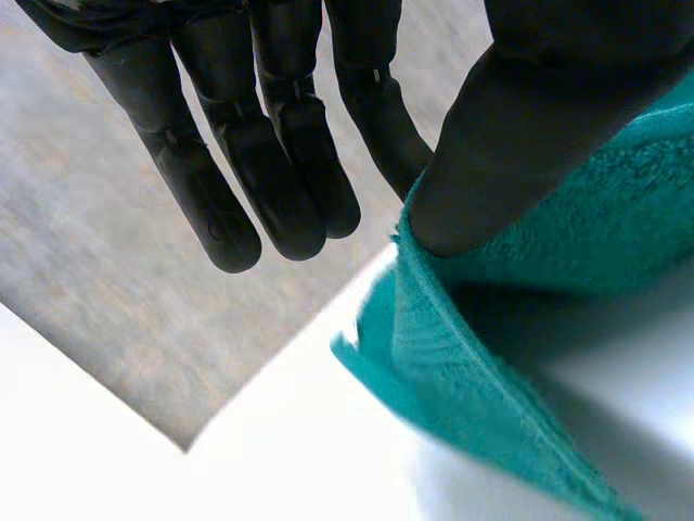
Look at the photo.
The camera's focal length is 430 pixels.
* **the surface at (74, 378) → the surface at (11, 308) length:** 13 cm
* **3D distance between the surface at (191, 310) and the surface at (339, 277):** 22 cm
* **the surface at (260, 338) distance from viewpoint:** 62 cm
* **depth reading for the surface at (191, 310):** 60 cm
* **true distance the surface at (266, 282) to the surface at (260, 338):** 8 cm
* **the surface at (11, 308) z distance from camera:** 55 cm
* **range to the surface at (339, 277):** 63 cm
